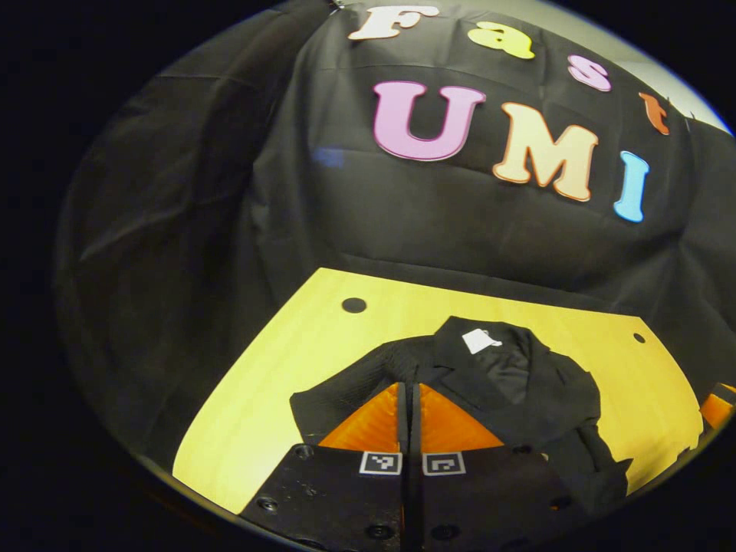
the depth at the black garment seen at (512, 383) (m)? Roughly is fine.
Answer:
0.30
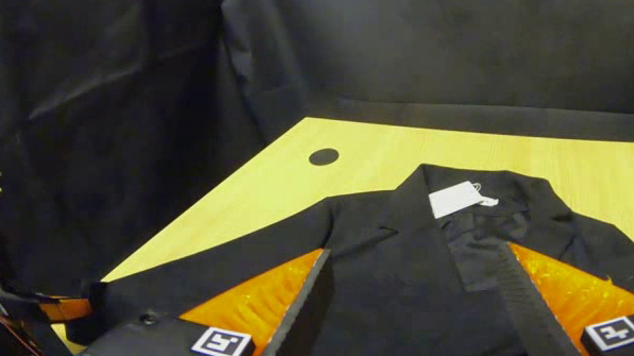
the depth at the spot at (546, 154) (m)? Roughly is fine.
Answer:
0.47
